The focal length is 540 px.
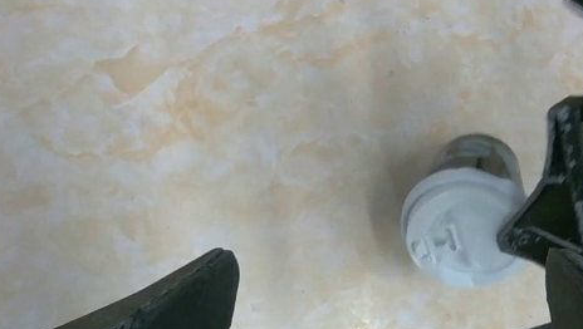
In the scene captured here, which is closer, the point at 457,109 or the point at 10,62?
the point at 10,62

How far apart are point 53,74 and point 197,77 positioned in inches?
3.35

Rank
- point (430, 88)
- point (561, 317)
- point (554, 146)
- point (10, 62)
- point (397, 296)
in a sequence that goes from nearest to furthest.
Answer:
point (561, 317) < point (554, 146) < point (10, 62) < point (397, 296) < point (430, 88)

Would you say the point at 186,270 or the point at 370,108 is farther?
the point at 370,108

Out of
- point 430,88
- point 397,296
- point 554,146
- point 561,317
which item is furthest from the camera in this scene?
point 430,88

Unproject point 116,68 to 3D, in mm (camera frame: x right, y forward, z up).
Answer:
(-110, 376, 61)

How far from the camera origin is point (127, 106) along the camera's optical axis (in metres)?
0.374

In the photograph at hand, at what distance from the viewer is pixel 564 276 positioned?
122 mm

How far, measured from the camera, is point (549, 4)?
1.632 feet

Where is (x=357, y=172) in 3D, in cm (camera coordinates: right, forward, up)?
(5.1, 41.0, -0.6)

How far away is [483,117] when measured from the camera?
0.452 metres

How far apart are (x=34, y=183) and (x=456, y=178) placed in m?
0.252

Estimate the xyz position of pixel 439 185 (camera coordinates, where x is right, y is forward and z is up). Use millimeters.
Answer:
(92, 328, -13)

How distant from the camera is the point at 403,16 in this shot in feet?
1.464

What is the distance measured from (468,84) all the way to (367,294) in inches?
7.87

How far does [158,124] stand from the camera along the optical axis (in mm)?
377

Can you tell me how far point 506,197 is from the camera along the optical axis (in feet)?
1.039

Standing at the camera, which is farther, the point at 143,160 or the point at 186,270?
the point at 143,160

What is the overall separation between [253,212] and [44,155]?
5.09 inches

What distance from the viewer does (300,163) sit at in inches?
15.70

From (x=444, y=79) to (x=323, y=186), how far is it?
14.4 cm

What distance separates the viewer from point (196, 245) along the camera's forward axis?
369mm

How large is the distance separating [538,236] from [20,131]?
0.309 metres
